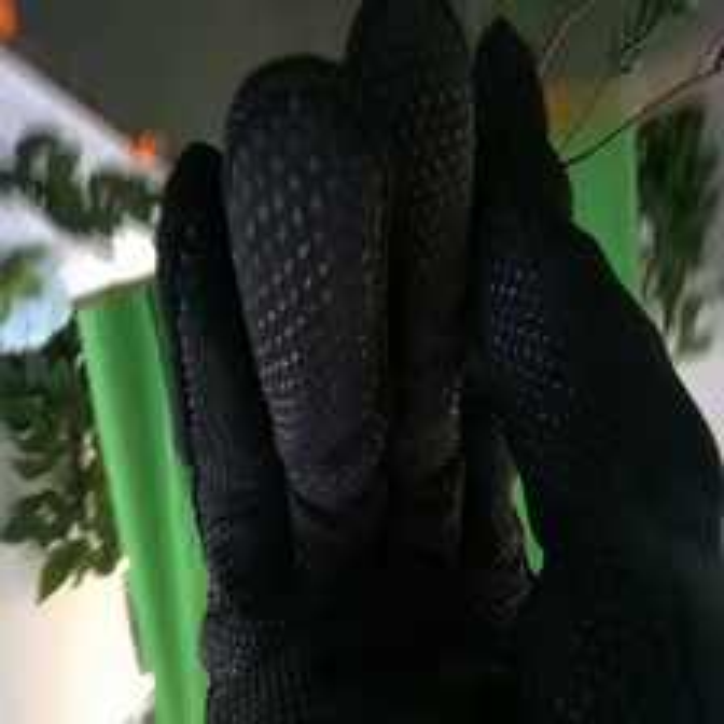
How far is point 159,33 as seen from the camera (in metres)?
0.129

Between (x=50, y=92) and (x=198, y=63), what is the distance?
2.09 inches

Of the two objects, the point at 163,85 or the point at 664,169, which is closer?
the point at 163,85

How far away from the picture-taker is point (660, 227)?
257.7 cm

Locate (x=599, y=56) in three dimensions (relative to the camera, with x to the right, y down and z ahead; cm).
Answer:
(18.1, -13.2, 27.9)

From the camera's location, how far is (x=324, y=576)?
0.252 ft

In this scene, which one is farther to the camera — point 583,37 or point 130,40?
point 583,37

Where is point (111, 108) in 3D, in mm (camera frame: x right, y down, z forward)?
(-107, -59, 152)

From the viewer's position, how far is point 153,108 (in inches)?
6.36

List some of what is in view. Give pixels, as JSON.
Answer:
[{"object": "thin sprig", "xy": [612, 72]}]

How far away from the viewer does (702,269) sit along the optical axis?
2.624 meters

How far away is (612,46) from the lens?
27.4 centimetres

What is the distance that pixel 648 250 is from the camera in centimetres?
257.4

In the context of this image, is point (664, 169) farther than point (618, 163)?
Yes

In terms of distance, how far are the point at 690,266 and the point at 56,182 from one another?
137.92 inches

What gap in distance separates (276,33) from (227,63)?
2.3 centimetres

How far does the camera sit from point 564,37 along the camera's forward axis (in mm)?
250

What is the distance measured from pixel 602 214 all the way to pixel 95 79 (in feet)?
4.200
